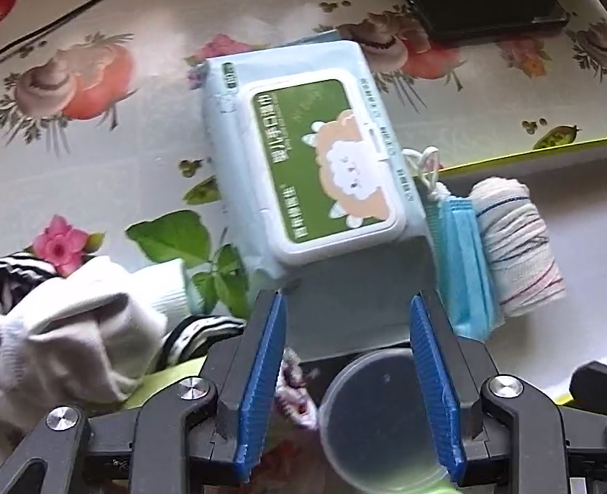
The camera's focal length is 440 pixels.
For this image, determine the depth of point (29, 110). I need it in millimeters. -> 266 millimeters
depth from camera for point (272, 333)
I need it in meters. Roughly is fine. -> 0.11 meters
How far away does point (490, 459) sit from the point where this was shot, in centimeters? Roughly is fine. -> 7 centimeters
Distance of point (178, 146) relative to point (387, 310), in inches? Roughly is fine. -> 6 inches
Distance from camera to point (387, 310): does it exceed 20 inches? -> nope
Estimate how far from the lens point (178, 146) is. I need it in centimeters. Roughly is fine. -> 27 centimeters
